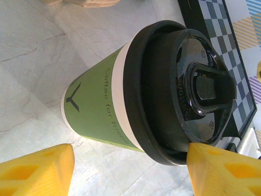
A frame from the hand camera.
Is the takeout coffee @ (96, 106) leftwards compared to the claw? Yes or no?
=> Yes
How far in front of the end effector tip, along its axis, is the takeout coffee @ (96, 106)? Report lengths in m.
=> 0.031 meters
